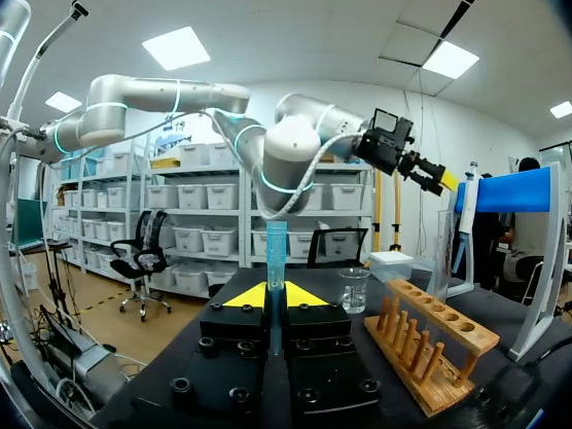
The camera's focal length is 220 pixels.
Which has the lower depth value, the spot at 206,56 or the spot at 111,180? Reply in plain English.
Of the spot at 206,56 and the spot at 111,180, the camera is closer to the spot at 206,56.
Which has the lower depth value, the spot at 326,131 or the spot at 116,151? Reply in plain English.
Of the spot at 326,131 and the spot at 116,151, the camera is closer to the spot at 326,131.
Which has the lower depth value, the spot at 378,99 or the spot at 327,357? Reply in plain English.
Of the spot at 378,99 and the spot at 327,357, the camera is closer to the spot at 327,357.
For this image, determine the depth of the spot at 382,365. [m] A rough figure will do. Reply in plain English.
Seen from the camera, the spot at 382,365 lies at a depth of 0.2 m.
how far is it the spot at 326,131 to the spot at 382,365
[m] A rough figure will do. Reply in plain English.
A straight line from the spot at 326,131 to the spot at 382,365 would be 0.4 m long.
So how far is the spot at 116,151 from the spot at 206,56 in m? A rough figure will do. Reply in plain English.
distance from the spot at 116,151 to the spot at 206,56 is roughly 2.0 m
